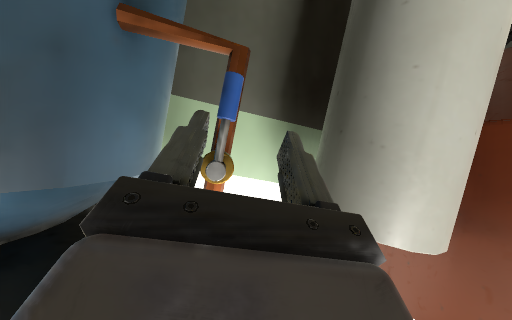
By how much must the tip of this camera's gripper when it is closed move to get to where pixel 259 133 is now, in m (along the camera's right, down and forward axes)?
(0.024, -0.101, 0.684)

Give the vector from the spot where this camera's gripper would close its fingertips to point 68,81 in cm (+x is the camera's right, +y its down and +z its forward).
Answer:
(-17.5, -5.7, 2.6)

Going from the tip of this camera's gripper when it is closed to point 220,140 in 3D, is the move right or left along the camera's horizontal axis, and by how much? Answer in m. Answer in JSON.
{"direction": "left", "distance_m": 0.029}

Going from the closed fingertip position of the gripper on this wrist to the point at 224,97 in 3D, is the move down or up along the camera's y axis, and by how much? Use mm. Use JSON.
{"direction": "up", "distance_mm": 43}

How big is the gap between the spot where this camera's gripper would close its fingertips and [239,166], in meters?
0.689

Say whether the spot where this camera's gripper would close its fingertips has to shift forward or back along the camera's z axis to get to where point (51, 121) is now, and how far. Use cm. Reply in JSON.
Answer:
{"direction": "forward", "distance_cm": 2.2}

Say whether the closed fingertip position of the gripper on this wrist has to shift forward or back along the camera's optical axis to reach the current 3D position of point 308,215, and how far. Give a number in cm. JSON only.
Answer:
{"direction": "back", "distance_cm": 8.2}

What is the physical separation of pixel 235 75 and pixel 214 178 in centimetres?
10.6

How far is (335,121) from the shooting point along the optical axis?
0.446 m

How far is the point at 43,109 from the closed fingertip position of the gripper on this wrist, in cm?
18.9

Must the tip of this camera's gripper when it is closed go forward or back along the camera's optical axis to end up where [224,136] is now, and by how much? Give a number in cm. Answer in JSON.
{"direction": "forward", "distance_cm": 4.0}

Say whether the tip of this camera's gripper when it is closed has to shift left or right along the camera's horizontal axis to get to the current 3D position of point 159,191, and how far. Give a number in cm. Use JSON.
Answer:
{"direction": "left", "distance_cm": 2.4}

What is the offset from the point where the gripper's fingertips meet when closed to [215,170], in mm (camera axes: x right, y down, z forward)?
(-33, 31, 35)

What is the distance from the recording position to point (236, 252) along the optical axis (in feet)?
0.171

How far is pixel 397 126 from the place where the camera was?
1.142 feet

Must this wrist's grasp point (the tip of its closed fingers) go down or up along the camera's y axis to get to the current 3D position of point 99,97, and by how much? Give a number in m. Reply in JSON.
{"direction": "up", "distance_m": 0.051}

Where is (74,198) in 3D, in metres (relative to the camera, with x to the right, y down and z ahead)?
(-0.230, 0.049, 0.231)

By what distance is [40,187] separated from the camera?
177 mm
